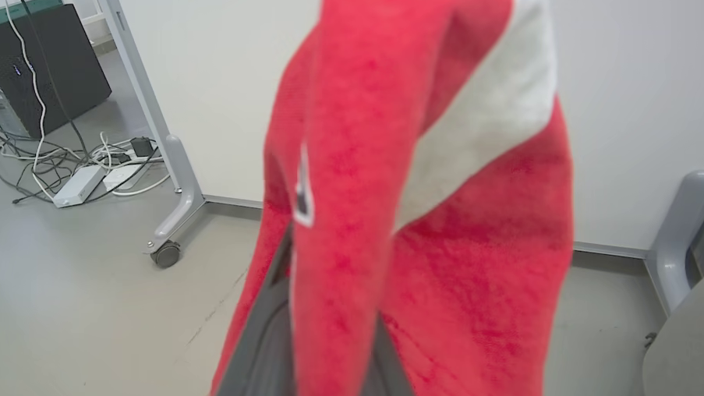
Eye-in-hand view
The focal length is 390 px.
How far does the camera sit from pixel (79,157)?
1356 millimeters

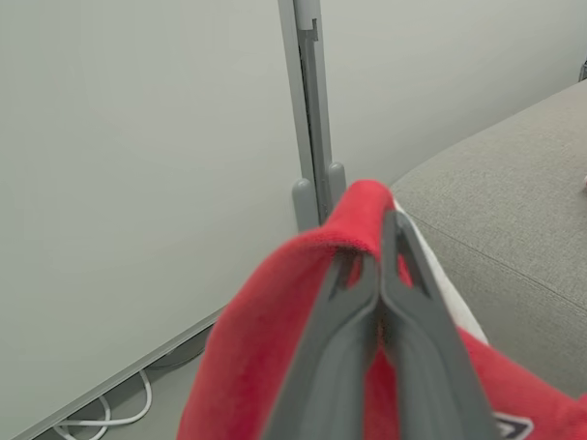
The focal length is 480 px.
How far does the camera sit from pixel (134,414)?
802 millimeters

